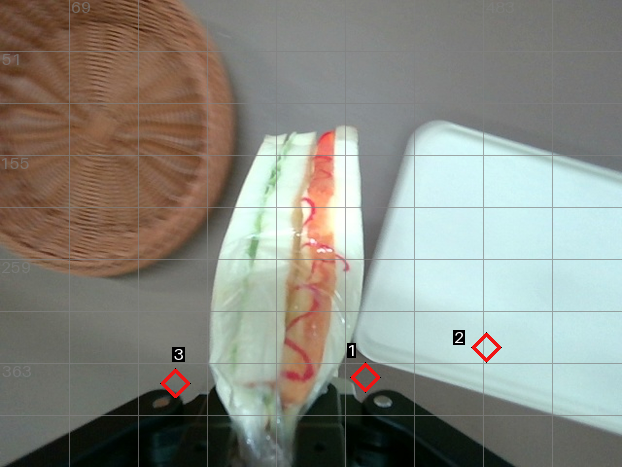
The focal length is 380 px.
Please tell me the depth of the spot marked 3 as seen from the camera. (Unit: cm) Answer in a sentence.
From the viewpoint of this photo, the spot marked 3 is 43.8cm away.
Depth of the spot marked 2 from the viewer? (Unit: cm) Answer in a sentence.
The camera is separated from the spot marked 2 by 41.8cm.
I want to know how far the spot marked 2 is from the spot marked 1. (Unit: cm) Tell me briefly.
Straight-line distance, the spot marked 2 to the spot marked 1: 13.8cm.
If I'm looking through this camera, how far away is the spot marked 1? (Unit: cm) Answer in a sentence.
The distance from the camera to the spot marked 1 is 42.8cm.
